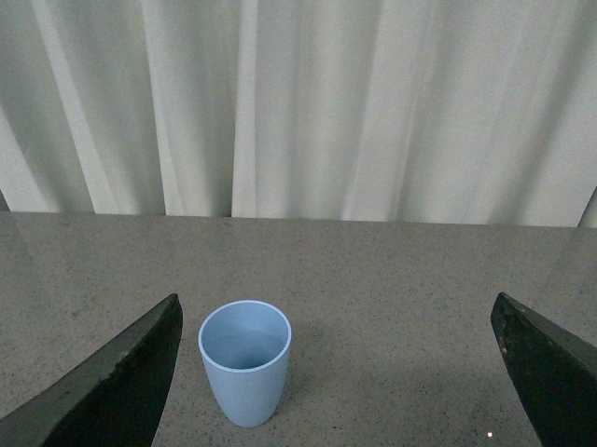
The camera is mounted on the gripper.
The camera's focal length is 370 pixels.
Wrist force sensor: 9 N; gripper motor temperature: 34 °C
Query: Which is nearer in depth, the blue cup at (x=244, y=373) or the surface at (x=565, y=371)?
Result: surface at (x=565, y=371)
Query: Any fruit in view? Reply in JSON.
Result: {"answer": "no"}
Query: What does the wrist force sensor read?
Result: The wrist force sensor reads 9 N.
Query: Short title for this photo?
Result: Pale blue cup on a grey surface
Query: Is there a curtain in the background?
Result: Yes, a pale curtain hangs across the background.
